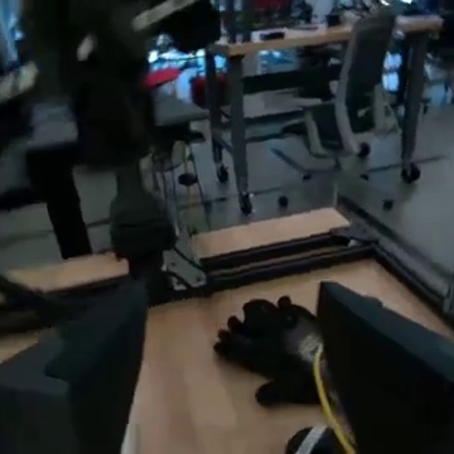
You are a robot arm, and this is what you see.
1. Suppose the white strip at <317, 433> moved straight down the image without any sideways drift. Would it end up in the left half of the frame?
no
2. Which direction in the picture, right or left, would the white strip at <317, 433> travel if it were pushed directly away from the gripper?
right
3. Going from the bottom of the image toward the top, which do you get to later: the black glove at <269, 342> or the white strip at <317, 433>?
the black glove
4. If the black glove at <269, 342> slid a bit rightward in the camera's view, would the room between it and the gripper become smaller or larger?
larger
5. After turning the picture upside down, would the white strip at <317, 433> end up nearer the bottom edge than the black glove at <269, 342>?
no
